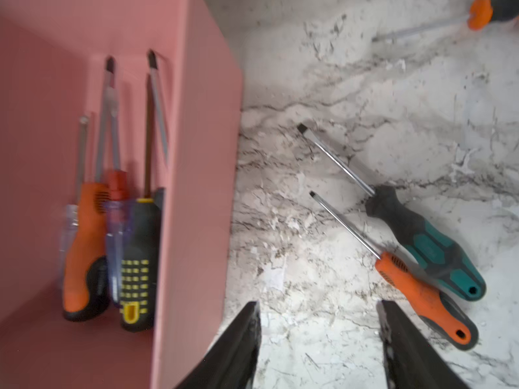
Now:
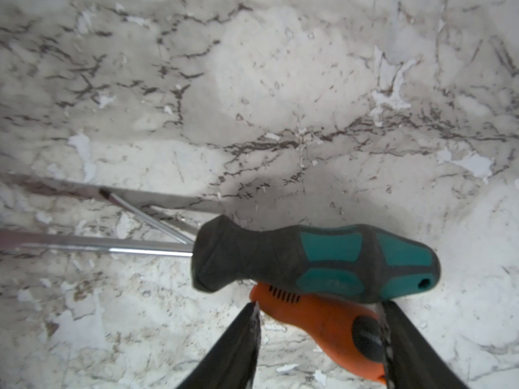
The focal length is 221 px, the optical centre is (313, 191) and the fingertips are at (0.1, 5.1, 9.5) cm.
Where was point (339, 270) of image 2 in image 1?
[437, 246]
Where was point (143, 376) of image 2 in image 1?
[296, 314]
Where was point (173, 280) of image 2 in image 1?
[326, 256]
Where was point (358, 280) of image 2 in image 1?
[443, 257]
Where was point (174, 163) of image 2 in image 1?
[340, 191]
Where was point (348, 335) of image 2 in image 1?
[438, 298]
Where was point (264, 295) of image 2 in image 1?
[387, 262]
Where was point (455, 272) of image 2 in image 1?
[507, 285]
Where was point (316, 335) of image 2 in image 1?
[416, 294]
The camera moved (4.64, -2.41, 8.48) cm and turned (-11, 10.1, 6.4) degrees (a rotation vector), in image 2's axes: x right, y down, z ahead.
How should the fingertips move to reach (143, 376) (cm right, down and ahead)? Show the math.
Same point in image 1: (296, 314)
Lens distortion: small
Corrected for the turn = (296, 314) rotated by (11, -10.1, -6.4) degrees = (270, 268)
Disparity in x = 270 − 143 = 127 px
Pixels from centre = 270 − 313 = -43 px
Depth = (focal length × move right − pixels from centre × move ahead) ÷ disparity = (221 × 4.64 − (-43) × 8.48) ÷ 127 = (1025.44 − (-364.64)) ÷ 127 = 1390.08 ÷ 127 = 10.9 cm
Right of the camera ≈ -8.4 cm
Down from the camera ≈ 8.5 cm
Offset = (right, down, depth) − fingertips = (-8.4, 8.5, 10.9) − (0.1, 5.1, 9.5) = (-8.5, 3.4, 1.4) cm
Between the fingers? no
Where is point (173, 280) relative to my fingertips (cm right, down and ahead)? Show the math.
Same point in image 1: (326, 256)
Lens distortion: small
Corrected for the turn = (326, 256) rotated by (11, -10.1, -6.4) degrees = (292, 212)
Disparity in x = 292 − 173 = 119 px
Pixels from centre = 292 − 313 = -21 px
Depth = (focal length × move right − pixels from centre × move ahead) ÷ disparity = (221 × 4.64 − (-21) × 8.48) ÷ 119 = (1025.44 − (-178.08)) ÷ 119 = 1203.52 ÷ 119 = 10.1 cm
Right of the camera ≈ -6.4 cm
Down from the camera ≈ 3.9 cm
Offset = (right, down, depth) − fingertips = (-6.4, 3.9, 10.1) − (0.1, 5.1, 9.5) = (-6.5, -1.2, 0.6) cm
Between the fingers? no
